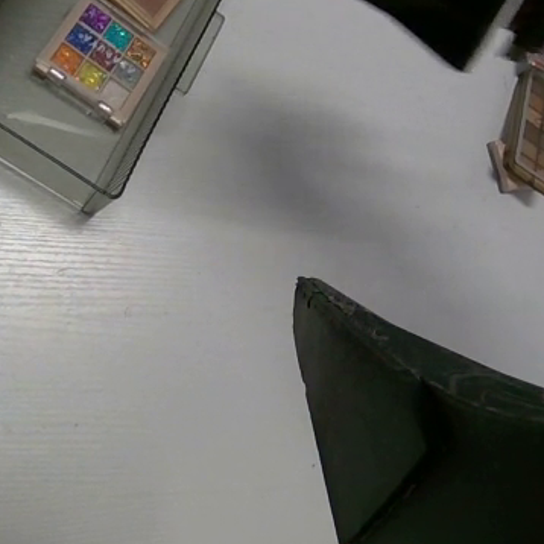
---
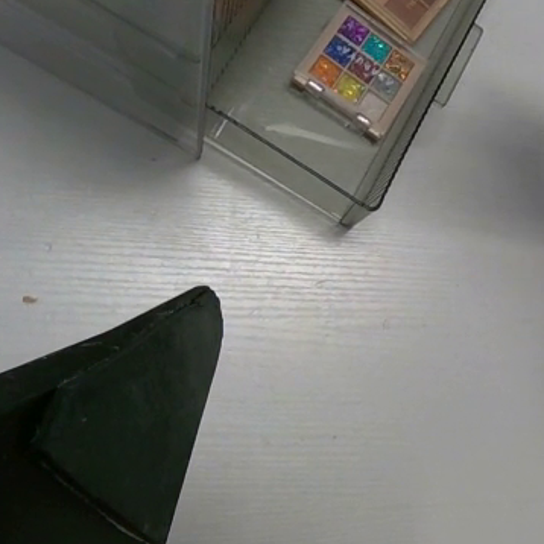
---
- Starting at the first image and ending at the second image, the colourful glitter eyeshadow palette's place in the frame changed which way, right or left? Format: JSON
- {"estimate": "right"}
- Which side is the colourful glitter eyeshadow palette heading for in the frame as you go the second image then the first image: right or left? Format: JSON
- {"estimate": "left"}
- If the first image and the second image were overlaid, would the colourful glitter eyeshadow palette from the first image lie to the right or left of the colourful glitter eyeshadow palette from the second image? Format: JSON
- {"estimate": "left"}
